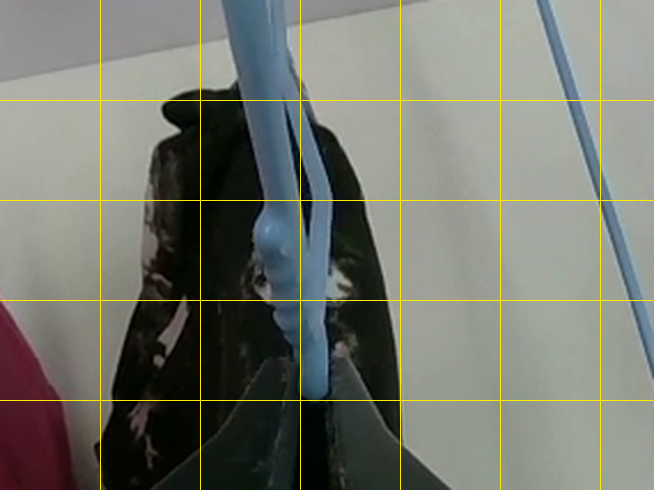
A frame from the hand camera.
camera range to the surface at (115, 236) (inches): 21.9
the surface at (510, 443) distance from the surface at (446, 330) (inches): 3.0
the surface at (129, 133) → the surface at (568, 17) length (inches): 12.8
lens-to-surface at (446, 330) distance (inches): 21.2
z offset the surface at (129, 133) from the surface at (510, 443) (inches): 3.2
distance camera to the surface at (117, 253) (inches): 21.7
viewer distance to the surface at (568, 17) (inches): 25.8
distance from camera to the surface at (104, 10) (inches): 22.7
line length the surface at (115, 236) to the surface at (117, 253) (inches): 0.5
